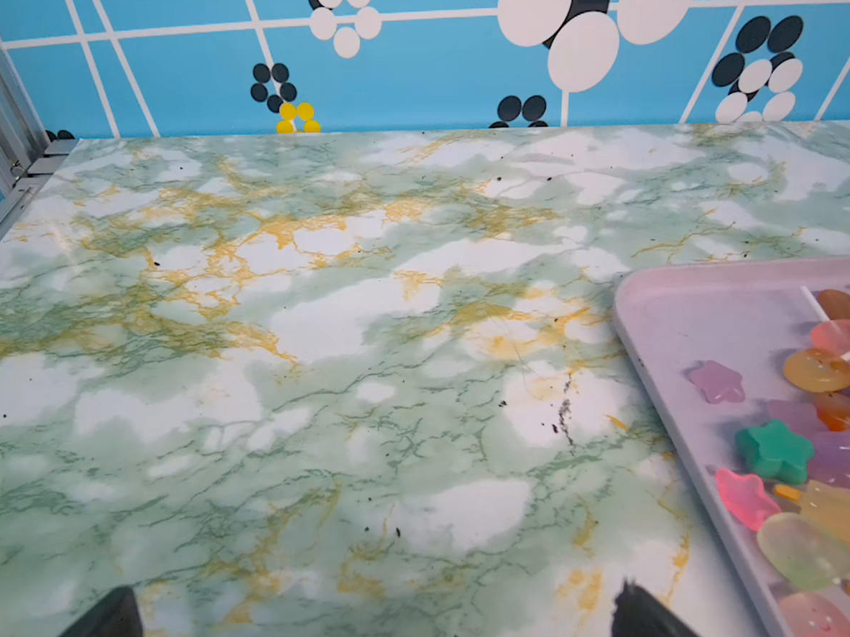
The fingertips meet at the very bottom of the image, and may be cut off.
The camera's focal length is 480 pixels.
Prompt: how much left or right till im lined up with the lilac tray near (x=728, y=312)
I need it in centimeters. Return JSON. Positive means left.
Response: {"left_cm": -18.6}

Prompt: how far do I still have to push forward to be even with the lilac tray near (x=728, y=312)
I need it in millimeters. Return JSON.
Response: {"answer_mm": 166}

